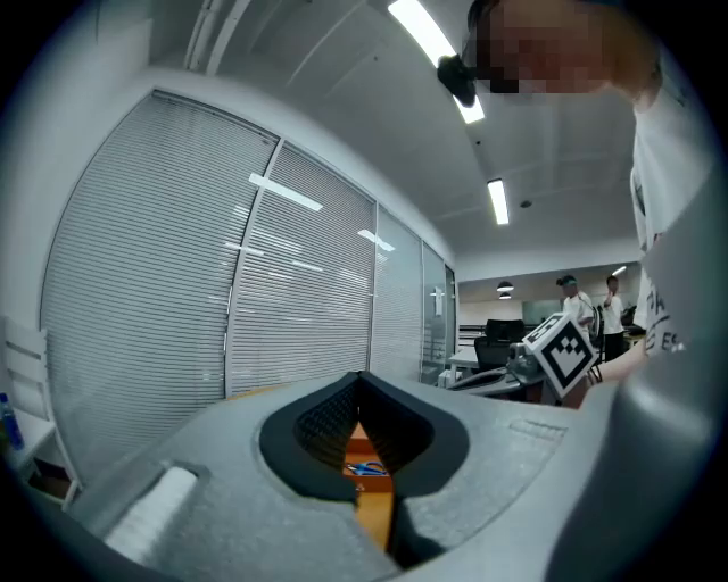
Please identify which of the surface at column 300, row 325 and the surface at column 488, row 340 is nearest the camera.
The surface at column 300, row 325
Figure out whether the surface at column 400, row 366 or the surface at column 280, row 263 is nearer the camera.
The surface at column 280, row 263
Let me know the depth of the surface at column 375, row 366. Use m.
1.55 m
